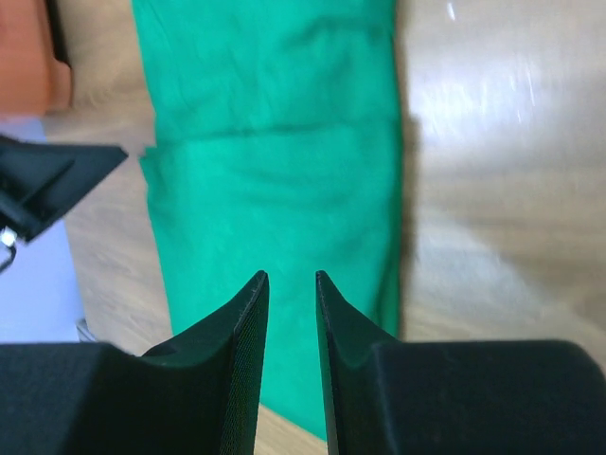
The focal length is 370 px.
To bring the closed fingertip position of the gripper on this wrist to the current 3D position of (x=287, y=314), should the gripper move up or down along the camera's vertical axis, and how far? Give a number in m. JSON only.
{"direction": "down", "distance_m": 0.036}

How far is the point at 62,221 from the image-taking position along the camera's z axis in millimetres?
666

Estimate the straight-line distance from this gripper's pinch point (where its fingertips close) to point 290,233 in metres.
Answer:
0.082

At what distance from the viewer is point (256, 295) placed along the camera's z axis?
0.116 m

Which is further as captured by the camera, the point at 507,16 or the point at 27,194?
the point at 27,194

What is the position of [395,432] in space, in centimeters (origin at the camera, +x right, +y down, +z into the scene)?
(0.8, 1.8, 3.2)

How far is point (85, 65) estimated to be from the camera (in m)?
0.427

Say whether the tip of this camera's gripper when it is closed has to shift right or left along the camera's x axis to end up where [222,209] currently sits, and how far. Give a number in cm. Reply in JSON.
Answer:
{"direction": "left", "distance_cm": 5.5}

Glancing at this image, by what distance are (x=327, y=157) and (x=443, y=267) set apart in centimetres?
8.2

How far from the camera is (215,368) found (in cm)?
6.5

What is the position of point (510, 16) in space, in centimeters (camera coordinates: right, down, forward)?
(7.8, -8.0, 13.9)

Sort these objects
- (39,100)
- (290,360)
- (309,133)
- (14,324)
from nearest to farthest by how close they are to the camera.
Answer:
(309,133) → (290,360) → (39,100) → (14,324)

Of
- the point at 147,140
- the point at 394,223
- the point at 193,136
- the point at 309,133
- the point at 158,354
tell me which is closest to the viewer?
the point at 158,354

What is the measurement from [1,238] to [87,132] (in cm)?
26.5

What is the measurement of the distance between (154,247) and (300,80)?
0.280 meters

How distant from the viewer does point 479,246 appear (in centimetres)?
16.6

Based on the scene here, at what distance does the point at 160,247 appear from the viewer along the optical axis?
1.111 ft

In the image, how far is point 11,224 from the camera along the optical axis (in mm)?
262

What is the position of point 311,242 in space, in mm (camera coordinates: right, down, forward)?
(3, 7, 220)

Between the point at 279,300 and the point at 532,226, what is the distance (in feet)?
0.503

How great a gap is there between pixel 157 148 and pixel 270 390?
0.712ft

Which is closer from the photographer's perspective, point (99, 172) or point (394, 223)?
point (394, 223)

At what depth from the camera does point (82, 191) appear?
282 mm

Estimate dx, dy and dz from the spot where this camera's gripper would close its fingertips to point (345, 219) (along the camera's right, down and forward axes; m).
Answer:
(0.027, -0.025, 0.051)

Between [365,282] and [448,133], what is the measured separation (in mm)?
83

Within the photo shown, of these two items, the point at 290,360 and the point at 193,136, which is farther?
the point at 193,136

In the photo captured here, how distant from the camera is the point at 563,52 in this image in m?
0.131
